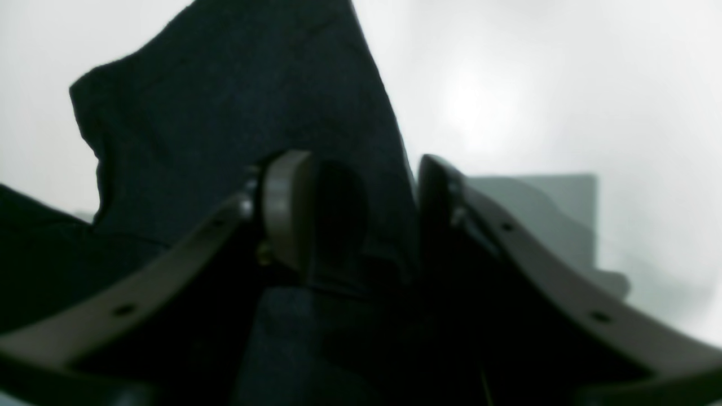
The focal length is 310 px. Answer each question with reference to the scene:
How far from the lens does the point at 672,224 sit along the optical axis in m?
0.091

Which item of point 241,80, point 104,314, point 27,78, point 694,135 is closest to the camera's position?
point 104,314

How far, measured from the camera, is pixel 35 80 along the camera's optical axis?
20.1 cm

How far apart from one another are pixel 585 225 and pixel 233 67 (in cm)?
14.8

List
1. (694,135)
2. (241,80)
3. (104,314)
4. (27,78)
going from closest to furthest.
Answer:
(104,314)
(694,135)
(241,80)
(27,78)

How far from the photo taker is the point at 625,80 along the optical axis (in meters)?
0.091

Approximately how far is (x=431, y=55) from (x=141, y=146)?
0.145 metres

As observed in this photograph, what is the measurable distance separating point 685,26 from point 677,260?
6.7 cm

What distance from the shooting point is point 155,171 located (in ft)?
0.505

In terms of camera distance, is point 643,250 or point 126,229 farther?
point 126,229

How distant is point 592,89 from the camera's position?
0.095m

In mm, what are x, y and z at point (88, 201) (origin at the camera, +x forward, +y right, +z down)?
(186, -166, -1)

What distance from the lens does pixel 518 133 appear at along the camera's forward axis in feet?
0.340

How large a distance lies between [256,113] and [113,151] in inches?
3.58

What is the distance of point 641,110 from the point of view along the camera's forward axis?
0.298 feet

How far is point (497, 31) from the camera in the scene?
0.102m

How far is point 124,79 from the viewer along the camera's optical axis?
15.5cm

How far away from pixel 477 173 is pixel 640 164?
0.046 meters

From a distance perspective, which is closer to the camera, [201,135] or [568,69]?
[568,69]

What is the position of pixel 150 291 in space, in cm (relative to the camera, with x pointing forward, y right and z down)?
(5.9, -4.0, 1.7)

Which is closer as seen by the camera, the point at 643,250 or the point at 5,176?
the point at 643,250

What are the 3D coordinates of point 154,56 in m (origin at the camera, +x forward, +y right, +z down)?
(0.147, -0.099, -0.070)

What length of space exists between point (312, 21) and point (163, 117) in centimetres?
8.6
